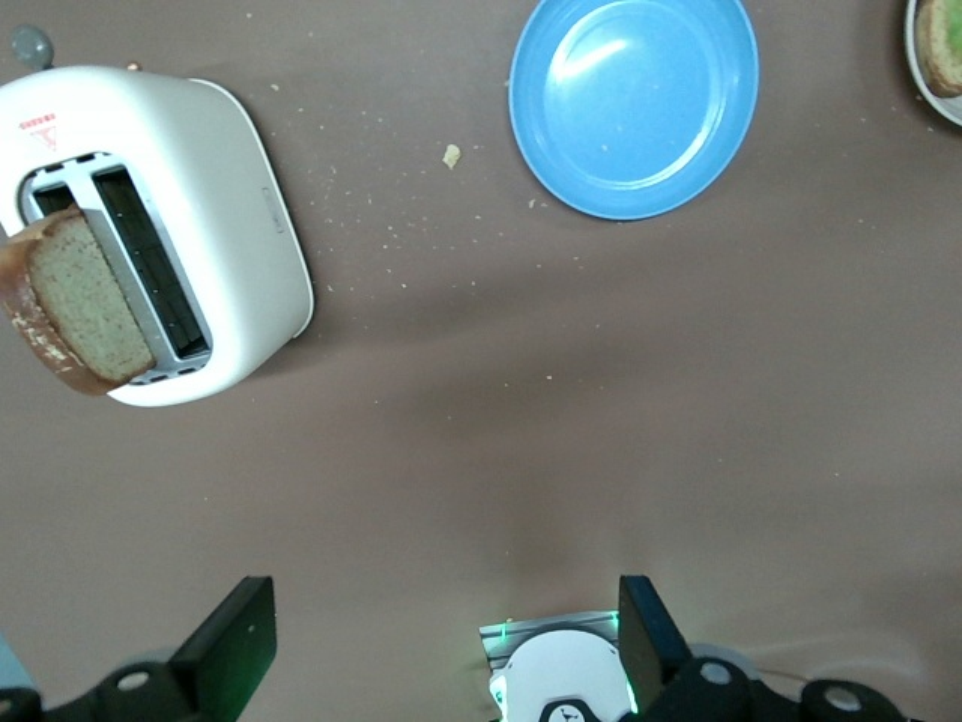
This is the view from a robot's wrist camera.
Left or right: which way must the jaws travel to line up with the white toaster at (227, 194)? To grasp the white toaster at (227, 194), the jaws have to slide left.
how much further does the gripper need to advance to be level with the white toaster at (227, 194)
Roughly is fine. The fingertips would draw even with the white toaster at (227, 194) after a forward move of 10 inches.
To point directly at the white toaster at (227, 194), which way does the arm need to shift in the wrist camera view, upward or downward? Pointing the TCP at the white toaster at (227, 194) means moving it in the image up.
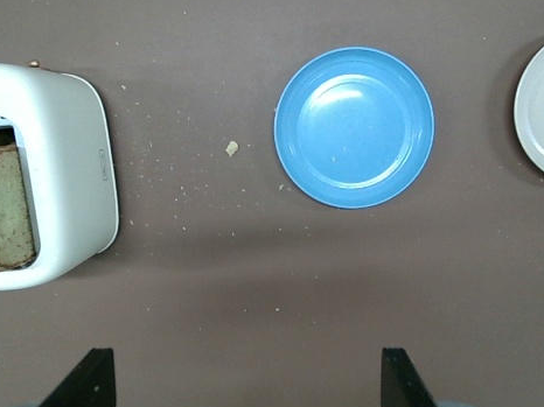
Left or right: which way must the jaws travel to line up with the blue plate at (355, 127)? To grasp the blue plate at (355, 127), the jaws have to slide right.
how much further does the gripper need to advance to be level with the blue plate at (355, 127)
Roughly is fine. The fingertips would draw even with the blue plate at (355, 127) after a forward move of 17 inches.
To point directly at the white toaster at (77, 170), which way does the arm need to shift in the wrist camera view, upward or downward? Pointing the TCP at the white toaster at (77, 170) means moving it in the image up.
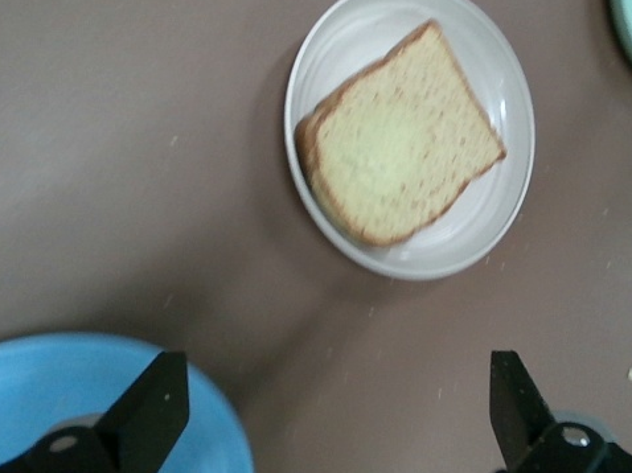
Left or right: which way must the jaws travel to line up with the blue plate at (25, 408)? To grasp the blue plate at (25, 408), the jaws have to slide left.
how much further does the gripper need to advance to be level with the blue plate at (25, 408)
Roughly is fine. The fingertips would draw even with the blue plate at (25, 408) after a forward move of 3 inches.
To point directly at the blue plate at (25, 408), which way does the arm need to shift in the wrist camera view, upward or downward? Pointing the TCP at the blue plate at (25, 408) means moving it in the image down.
